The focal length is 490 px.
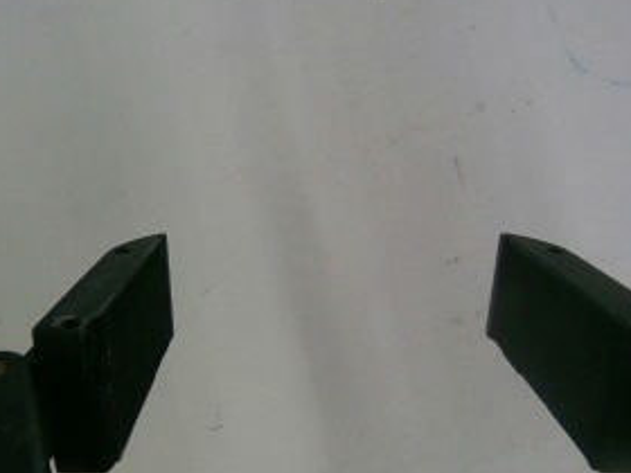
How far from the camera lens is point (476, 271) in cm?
22.4

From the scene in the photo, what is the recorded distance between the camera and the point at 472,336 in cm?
22.4

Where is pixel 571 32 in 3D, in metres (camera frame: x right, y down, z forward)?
(0.115, -0.092, 0.228)

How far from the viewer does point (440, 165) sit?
8.78 inches

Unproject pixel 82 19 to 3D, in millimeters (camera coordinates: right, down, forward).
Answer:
(-104, -97, 212)

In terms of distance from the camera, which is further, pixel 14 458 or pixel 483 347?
pixel 483 347

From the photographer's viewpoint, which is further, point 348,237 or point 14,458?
point 348,237

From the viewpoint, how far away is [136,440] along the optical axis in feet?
0.697

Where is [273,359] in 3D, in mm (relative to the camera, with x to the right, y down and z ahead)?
(-19, 55, 217)

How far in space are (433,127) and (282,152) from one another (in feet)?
0.225

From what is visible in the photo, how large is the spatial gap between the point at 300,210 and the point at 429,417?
0.358ft

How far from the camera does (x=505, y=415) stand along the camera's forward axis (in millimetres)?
225

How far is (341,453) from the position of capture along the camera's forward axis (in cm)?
21.9

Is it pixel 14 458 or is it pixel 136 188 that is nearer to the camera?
pixel 14 458

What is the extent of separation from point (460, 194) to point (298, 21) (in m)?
0.106

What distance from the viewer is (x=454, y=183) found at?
22.3 centimetres

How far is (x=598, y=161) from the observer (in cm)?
22.8

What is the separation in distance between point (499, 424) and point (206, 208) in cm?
16.3

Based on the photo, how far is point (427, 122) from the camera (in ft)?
0.730

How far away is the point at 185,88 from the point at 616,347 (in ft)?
0.631

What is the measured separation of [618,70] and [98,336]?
0.816 feet
